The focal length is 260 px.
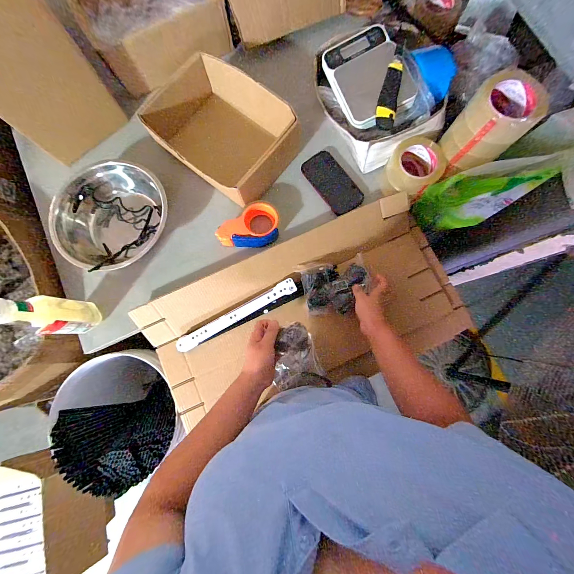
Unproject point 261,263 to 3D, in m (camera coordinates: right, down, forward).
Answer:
(-0.059, -0.055, 0.624)

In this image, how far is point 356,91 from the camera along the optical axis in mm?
569

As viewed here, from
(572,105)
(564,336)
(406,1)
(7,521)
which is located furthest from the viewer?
(406,1)

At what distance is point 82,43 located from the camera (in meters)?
0.582

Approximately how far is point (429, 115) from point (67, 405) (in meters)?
1.053

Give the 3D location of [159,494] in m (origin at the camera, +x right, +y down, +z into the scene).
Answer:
(-0.158, 0.257, 0.325)

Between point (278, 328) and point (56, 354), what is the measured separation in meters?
0.521

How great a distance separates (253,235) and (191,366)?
1.109ft

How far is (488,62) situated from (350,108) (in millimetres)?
371

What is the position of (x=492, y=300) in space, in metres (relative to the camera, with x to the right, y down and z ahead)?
(0.559, 0.037, 0.716)

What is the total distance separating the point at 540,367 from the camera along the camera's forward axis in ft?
2.094

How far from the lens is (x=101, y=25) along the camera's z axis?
683 millimetres

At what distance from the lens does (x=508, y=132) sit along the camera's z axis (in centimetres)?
46.6

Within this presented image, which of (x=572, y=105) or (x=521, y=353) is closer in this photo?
(x=572, y=105)

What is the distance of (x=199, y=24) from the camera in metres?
0.659

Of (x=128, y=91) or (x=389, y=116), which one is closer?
(x=389, y=116)

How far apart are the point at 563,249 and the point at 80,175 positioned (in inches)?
40.04

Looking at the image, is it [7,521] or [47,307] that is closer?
[47,307]

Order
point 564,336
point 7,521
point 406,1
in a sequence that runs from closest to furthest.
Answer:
point 564,336 < point 7,521 < point 406,1

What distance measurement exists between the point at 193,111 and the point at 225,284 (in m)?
0.439

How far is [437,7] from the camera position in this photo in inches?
28.79

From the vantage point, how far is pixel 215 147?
704mm

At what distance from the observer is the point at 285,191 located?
0.642 metres
